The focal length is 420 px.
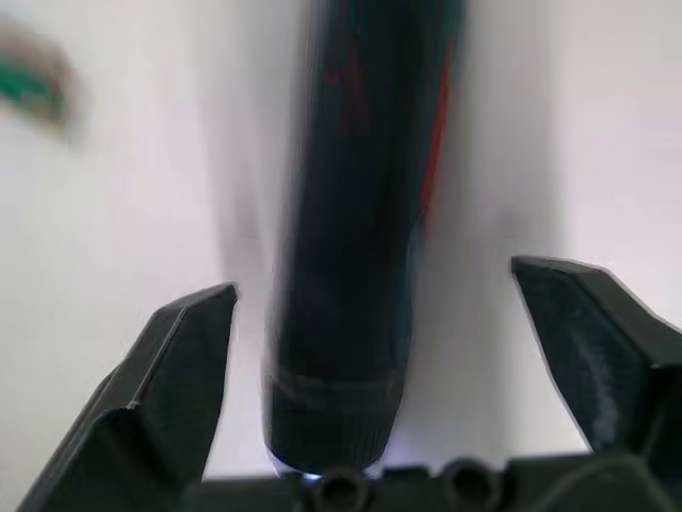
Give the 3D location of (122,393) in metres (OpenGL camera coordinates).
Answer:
(-0.033, -0.021, -0.063)

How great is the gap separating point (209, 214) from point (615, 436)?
0.125 metres

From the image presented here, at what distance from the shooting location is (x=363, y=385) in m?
0.104

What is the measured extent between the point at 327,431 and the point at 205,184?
8.8 centimetres

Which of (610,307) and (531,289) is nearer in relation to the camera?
(610,307)

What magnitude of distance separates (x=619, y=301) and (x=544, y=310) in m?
0.019

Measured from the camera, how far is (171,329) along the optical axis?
0.074 m

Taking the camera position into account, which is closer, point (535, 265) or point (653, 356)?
point (653, 356)

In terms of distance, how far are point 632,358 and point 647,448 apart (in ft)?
0.045

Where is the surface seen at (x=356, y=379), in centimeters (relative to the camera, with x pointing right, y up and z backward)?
(0.4, -3.1, -10.3)

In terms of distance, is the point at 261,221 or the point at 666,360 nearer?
the point at 666,360

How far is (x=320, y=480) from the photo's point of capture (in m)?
0.056

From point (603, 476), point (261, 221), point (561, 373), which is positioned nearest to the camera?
point (603, 476)

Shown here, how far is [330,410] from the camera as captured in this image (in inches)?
4.15

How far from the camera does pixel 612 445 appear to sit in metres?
0.067

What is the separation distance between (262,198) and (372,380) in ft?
0.223

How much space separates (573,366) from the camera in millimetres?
77

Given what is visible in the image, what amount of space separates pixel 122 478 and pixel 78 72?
13.7 cm

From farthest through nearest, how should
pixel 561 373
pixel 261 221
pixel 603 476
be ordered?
pixel 261 221 > pixel 561 373 > pixel 603 476

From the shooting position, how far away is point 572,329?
7.7 centimetres

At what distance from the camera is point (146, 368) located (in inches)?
2.62

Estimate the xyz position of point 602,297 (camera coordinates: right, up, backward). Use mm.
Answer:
(46, -7, -72)

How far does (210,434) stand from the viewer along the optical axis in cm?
8.3
